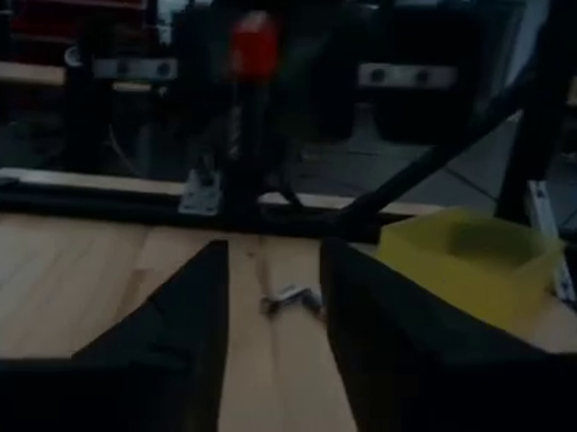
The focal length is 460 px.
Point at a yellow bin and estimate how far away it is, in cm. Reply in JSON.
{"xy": [474, 251], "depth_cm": 58.4}
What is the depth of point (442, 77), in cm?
20.9
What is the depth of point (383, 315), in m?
0.07
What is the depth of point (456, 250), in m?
0.58
